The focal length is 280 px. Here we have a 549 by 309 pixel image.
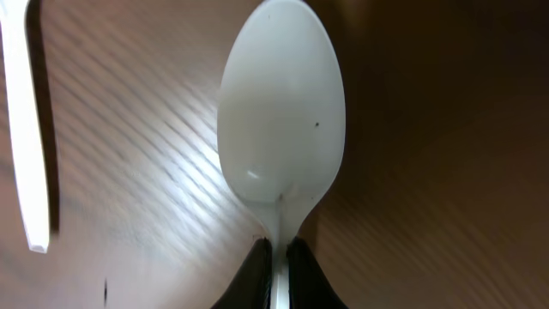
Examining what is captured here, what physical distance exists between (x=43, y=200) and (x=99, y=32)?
79 mm

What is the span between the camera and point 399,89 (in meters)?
0.101

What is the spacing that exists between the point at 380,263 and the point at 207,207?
85 mm

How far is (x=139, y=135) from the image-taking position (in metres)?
0.112

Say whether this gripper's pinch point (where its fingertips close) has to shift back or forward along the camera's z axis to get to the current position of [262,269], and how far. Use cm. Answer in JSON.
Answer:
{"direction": "back", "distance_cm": 2.4}

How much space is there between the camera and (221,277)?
138mm

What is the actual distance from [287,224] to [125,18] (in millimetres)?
90

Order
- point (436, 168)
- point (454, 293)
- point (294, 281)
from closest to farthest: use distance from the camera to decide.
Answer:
point (294, 281)
point (436, 168)
point (454, 293)

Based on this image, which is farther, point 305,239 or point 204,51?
point 305,239

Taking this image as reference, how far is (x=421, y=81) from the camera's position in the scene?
100mm

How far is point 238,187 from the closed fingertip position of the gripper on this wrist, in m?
0.030

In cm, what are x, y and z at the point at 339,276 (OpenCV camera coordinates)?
(3.1, 5.9, 13.5)

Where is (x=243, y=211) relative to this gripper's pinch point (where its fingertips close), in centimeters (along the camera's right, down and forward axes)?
(-1.4, -0.9, 2.7)

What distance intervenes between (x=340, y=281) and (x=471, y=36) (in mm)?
116

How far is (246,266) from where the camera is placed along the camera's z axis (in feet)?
0.234

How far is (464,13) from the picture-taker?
9.1 cm

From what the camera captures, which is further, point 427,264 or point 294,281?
point 427,264

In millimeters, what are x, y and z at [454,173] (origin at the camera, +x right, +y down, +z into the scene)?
(73, 8, 113)

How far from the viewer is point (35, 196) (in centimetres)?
12.2

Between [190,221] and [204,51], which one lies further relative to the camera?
[190,221]

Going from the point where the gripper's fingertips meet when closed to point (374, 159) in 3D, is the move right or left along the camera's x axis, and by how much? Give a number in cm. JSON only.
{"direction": "right", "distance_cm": 4.0}

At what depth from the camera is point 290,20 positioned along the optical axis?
0.290 feet

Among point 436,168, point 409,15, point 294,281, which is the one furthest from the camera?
point 436,168

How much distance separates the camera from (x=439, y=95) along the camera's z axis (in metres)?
0.102

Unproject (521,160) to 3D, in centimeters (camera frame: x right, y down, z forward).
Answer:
(9.8, 0.2, 11.0)

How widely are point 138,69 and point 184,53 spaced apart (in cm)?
1.9
